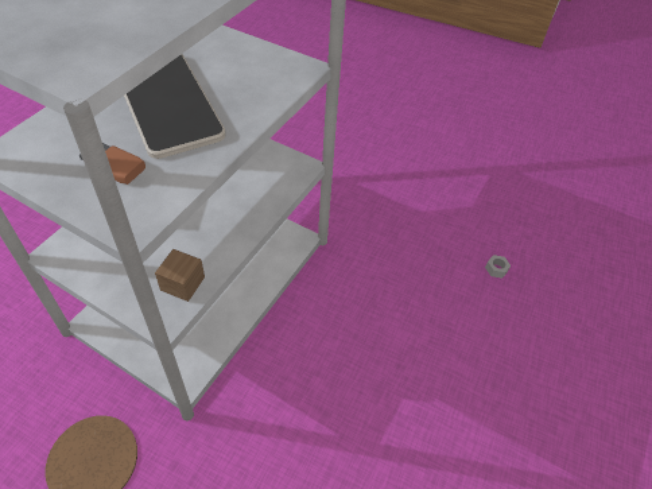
- depth to the cube at (x=179, y=275): 50.6 centimeters
- camera-to-pixel (x=4, y=2) distance: 34.5 centimeters
- the coaster at (x=90, y=462) camera range: 56.7 centimeters
- the phone at (x=174, y=112) camera depth: 47.8 centimeters
- Distance (pixel (x=365, y=272), the phone at (x=174, y=112)): 35.5 centimeters
- extra depth of pixel (x=365, y=272) over pixel (x=109, y=431): 15.1 centimeters
